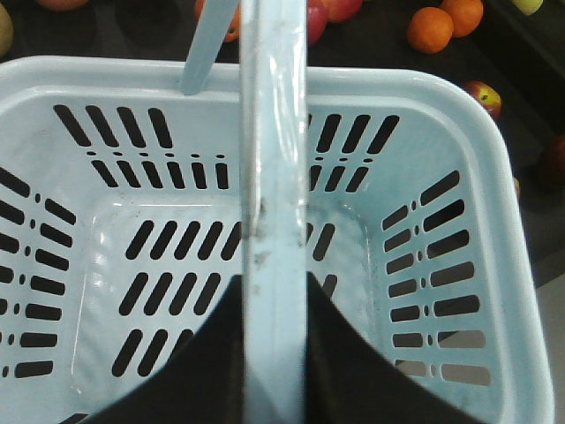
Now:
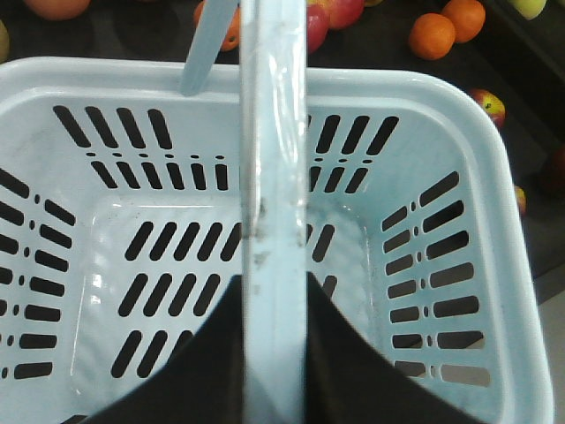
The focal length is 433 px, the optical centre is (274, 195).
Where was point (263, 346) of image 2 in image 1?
moved
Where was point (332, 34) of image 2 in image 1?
[331, 26]
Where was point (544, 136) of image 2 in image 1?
[540, 129]
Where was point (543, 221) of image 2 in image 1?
[538, 212]
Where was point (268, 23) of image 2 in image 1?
moved
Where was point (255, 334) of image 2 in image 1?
moved
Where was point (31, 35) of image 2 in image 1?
[34, 25]
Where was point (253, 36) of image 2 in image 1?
moved
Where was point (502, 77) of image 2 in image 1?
[500, 71]
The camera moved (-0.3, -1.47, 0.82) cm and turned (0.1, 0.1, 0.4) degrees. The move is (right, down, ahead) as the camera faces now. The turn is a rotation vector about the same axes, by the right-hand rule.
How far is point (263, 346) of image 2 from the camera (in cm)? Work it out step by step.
Same point in image 1: it moved, so can't triangulate
Estimated depth: about 8.4 cm
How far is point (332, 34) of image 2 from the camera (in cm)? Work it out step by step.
Same point in image 1: (331, 26)
Lens distortion: small
Corrected for the turn = (331, 26) rotated by (-0.1, -0.1, -0.4) degrees = (329, 27)
Shift in y = 27 - 34 = -7 px, too small to triangulate
Estimated depth: about 72.5 cm
